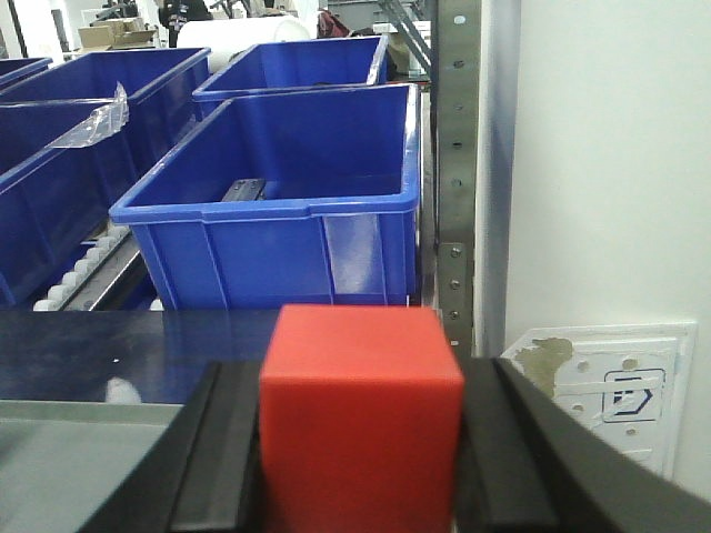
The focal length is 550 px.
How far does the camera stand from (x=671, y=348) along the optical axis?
82.3 centimetres

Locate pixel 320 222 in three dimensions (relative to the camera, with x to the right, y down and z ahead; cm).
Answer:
(-3.9, -2.8, 60.0)

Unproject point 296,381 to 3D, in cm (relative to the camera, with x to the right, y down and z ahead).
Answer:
(-0.9, 2.0, 8.1)

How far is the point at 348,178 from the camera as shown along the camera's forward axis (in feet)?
3.359

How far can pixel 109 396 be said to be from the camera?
0.528 metres

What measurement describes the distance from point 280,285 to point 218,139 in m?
0.368

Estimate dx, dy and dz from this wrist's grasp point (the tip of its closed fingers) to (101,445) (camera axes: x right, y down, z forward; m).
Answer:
(-0.212, 0.135, 0.342)

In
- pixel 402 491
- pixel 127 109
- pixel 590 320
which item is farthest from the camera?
pixel 127 109

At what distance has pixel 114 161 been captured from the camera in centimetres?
100.0

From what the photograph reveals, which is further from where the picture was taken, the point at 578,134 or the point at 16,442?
the point at 578,134

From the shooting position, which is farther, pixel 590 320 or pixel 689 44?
pixel 590 320

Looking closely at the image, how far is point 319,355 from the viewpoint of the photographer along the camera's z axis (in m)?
0.088

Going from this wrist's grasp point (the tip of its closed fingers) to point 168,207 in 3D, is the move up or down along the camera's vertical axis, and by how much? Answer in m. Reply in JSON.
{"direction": "up", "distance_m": 0.076}

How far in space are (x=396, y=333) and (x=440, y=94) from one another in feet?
1.975

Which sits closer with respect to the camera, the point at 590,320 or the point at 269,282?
the point at 269,282

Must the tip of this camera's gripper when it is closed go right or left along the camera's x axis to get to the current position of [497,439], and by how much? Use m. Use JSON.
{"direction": "right", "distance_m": 0.021}

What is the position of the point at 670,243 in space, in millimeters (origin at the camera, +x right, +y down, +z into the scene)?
(436, -6, 772)

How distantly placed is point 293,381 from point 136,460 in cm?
42.6

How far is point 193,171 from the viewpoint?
2.650ft

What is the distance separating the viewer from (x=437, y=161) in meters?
0.694

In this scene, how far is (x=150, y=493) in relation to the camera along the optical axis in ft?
0.240

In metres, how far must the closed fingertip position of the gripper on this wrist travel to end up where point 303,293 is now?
0.539

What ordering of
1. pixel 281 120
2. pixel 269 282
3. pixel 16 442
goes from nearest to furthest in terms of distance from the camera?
pixel 16 442 → pixel 269 282 → pixel 281 120

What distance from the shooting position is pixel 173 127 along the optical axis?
123.9cm

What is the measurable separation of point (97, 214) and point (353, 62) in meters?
0.725

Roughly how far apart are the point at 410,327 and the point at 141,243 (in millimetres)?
598

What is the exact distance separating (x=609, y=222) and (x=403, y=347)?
764mm
